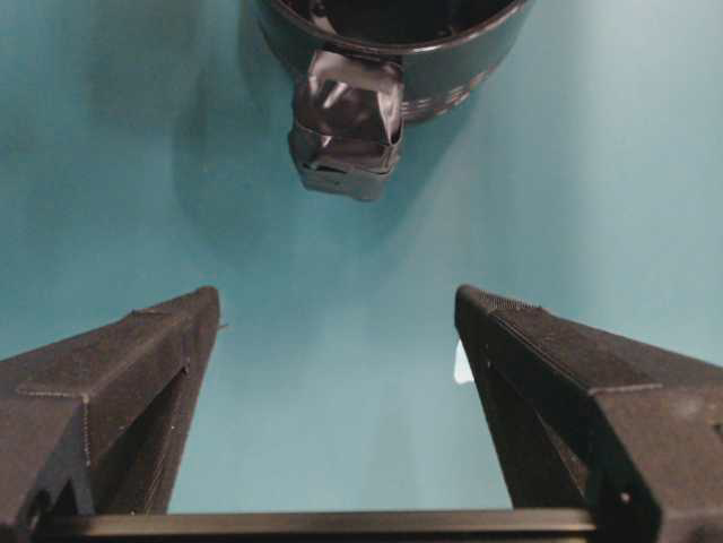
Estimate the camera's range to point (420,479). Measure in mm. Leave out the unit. 198
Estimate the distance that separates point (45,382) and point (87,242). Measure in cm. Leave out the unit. 11.3
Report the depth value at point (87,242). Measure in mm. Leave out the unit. 205
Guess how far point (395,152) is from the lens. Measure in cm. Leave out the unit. 13.9
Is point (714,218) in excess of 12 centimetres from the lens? Yep
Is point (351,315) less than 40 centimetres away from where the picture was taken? Yep
